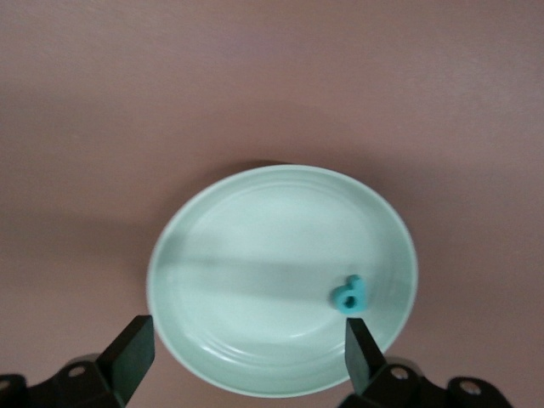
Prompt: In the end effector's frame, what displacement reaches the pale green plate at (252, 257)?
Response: 0.2 in left, 0.3 in up, 3.7 in forward.

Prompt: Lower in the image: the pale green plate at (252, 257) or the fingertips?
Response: The fingertips.

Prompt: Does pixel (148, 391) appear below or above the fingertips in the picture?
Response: Below.

